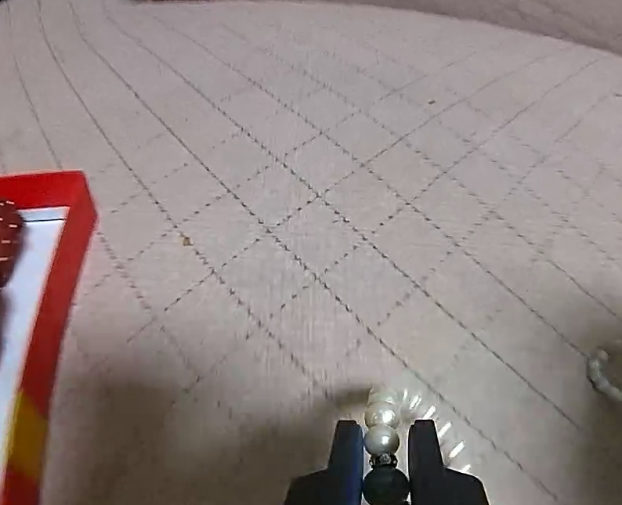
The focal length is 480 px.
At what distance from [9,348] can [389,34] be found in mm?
352

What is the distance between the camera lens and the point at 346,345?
0.191 metres

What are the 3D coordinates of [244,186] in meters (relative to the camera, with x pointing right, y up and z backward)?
(-0.034, 0.034, -0.246)

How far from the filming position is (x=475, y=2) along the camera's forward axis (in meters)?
0.427

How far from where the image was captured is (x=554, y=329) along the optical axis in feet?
0.649

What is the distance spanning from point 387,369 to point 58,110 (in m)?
0.283

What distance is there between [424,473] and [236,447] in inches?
3.69

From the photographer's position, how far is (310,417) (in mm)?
172

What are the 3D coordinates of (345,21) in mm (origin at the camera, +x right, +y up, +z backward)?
(23, 203, -387)

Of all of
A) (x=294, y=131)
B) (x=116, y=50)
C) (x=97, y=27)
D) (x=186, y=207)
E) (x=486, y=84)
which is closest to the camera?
(x=186, y=207)

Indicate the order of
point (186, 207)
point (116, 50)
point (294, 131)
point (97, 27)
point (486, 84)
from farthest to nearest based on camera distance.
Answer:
point (97, 27)
point (116, 50)
point (486, 84)
point (294, 131)
point (186, 207)

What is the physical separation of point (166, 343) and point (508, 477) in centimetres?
14.5

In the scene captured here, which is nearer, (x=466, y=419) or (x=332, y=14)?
(x=466, y=419)

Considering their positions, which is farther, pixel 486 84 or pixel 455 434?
pixel 486 84

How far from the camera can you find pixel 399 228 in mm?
232

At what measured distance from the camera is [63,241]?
0.189 metres

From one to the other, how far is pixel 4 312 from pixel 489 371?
21.9cm

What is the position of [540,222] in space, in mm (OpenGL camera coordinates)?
(122, 18, -239)

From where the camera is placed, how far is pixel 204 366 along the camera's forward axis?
0.601 feet

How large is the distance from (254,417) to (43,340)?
89 millimetres

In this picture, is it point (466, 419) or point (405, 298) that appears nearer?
point (466, 419)

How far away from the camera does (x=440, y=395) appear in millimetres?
178

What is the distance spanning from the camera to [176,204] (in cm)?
23.8
